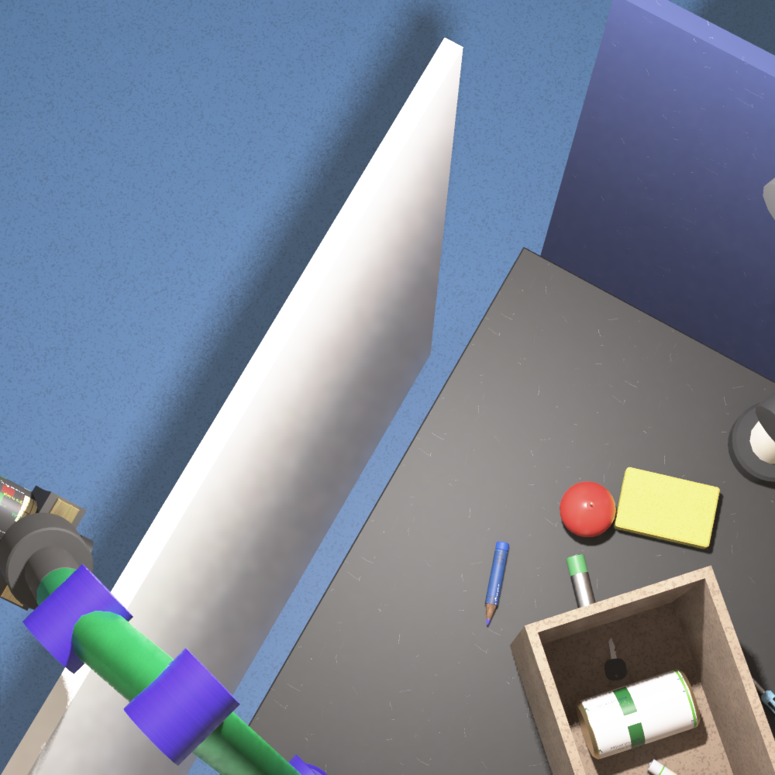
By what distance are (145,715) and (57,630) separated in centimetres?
12.6

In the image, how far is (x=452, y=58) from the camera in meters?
1.76

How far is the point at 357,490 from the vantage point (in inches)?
113.39

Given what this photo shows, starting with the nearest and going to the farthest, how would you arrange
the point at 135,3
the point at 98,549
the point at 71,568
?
the point at 71,568
the point at 98,549
the point at 135,3

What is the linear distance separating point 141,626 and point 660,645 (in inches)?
24.61

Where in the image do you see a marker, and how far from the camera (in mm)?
[496,578], 2062 mm

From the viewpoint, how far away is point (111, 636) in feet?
4.83

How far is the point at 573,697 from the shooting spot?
6.707ft

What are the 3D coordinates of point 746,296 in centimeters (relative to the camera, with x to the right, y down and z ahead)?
(45.8, -11.6, 233.6)

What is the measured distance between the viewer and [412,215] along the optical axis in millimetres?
2010

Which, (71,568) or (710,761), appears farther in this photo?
(710,761)

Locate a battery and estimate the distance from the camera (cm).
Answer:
(580, 580), 205.6 cm

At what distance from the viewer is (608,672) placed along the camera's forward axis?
6.716 feet

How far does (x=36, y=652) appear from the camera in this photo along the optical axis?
2.82 m

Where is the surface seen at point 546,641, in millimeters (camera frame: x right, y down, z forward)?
(176, 281, 2029)

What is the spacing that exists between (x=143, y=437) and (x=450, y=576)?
94.9cm

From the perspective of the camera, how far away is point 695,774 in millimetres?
2025

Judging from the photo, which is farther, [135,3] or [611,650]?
[135,3]

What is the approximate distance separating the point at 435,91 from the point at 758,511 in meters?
0.67
